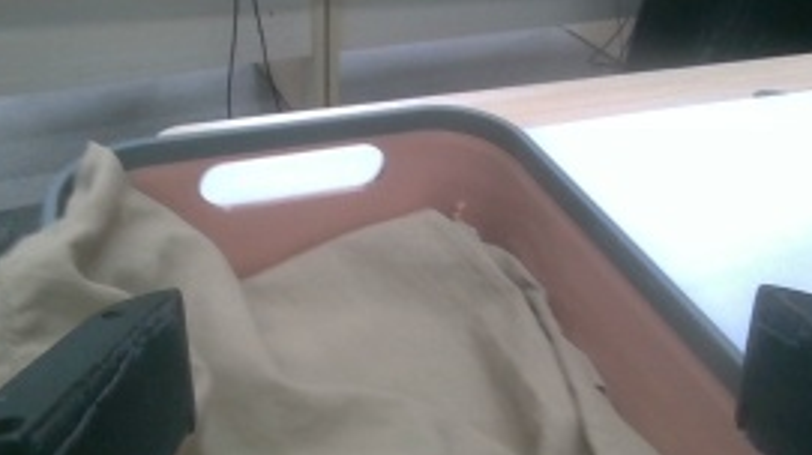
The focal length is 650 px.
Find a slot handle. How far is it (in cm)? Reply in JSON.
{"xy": [289, 175], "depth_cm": 31.2}
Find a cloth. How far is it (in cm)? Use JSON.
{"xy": [397, 414], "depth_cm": 22.3}
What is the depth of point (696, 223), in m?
0.401
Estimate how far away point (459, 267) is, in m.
0.288
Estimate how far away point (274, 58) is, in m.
1.476
